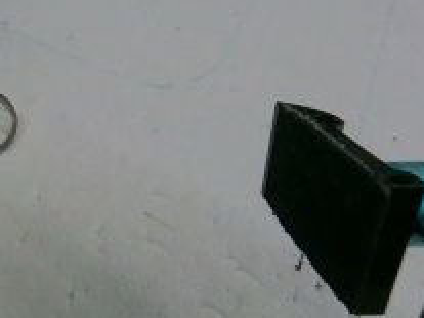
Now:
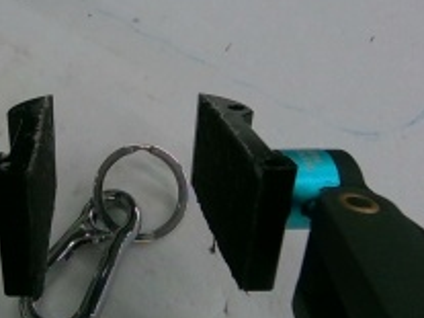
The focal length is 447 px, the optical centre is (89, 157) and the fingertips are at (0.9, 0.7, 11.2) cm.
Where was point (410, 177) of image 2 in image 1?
[189, 112]
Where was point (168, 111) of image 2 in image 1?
[18, 78]
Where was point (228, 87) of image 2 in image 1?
[65, 61]
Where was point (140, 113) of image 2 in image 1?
out of view
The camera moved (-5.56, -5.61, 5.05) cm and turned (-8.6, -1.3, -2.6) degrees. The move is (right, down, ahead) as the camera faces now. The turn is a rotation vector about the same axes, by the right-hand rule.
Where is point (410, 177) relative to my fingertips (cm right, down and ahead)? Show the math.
In image 1: (189, 112)
Lens distortion: small
Corrected for the turn = (189, 112) rotated by (8.6, 1.3, 2.6) degrees = (206, 47)
Shift in x = 206 - 410 = -204 px
Pixels from centre = 206 - 89 = 117 px
Depth = (focal length · move right - pixels from centre · move ahead) / shift = (447 · (-5.56) - 117 · 5.05) / (-204) = (-2485.32 - 590.85) / (-204) = -3076.17 / (-204) = 15.1 cm
Right of the camera ≈ 11.0 cm
Down from the camera ≈ 0.7 cm
From the fingertips = (right, down, depth) - fingertips = (11.0, 0.7, 15.1) - (0.9, 0.7, 11.2) = (10.1, 0.0, 3.9) cm
Is that point where the fingertips would close? no
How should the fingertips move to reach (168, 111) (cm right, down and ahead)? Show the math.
In image 1: (18, 78)
Lens distortion: small
Corrected for the turn = (18, 78) rotated by (8.6, 1.3, 2.6) degrees = (31, 4)
Shift in x = 31 - 168 = -137 px
Pixels from centre = 31 - 89 = -58 px
Depth = (focal length · move right - pixels from centre · move ahead) / shift = (447 · (-5.56) - (-58) · 5.05) / (-137) = (-2485.32 - (-292.9)) / (-137) = -2192.42 / (-137) = 16.0 cm
Right of the camera = (x - centre x) · depth / focal length = (168 - 89) · 16.0 / 447 = 2.8 cm
Down from the camera = (y - centre y) · depth / focal length = (111 - 157) · 16.0 / 447 = -1.6 cm
From the fingertips = (right, down, depth) - fingertips = (2.8, -1.6, 16.0) - (0.9, 0.7, 11.2) = (1.9, -2.3, 4.8) cm
Is that point where the fingertips would close? no
